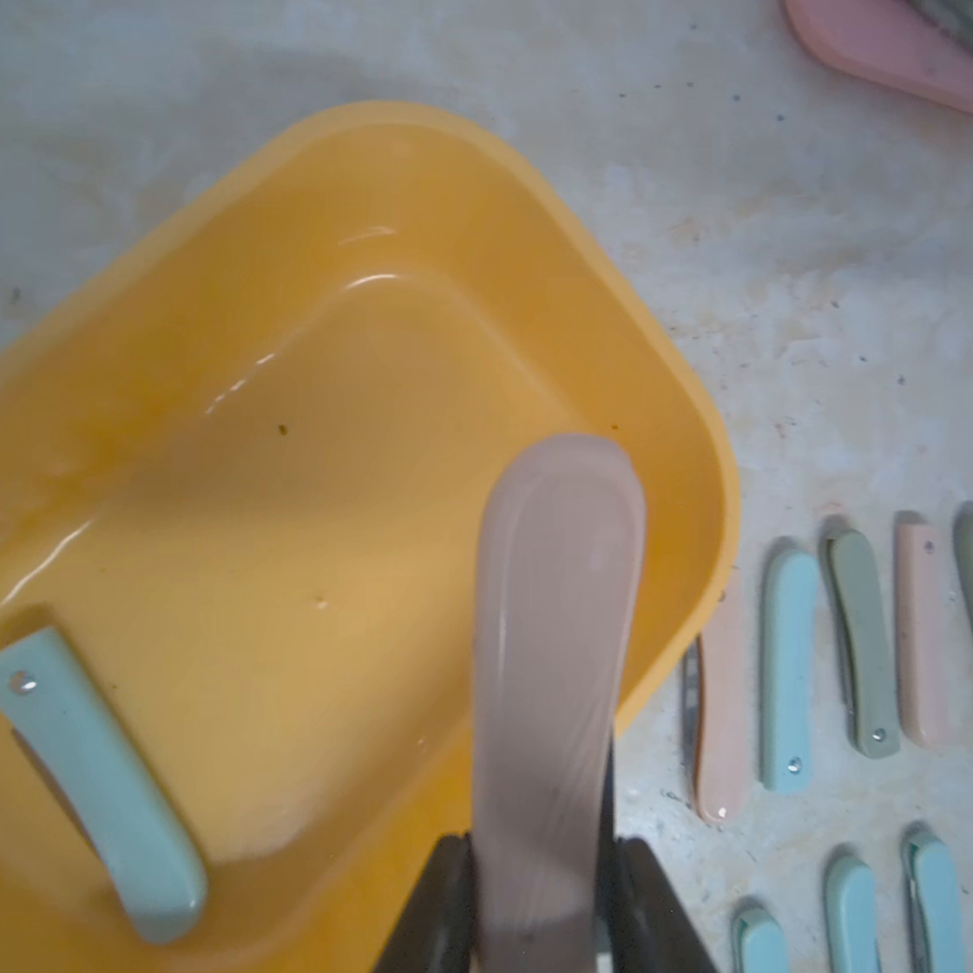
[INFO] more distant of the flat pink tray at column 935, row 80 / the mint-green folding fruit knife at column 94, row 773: flat pink tray
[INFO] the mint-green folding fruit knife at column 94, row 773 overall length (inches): 3.8
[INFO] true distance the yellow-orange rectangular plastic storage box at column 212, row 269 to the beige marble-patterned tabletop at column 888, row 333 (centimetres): 29.0
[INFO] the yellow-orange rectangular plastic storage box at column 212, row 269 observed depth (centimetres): 15.4
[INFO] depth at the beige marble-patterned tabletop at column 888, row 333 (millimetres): 282
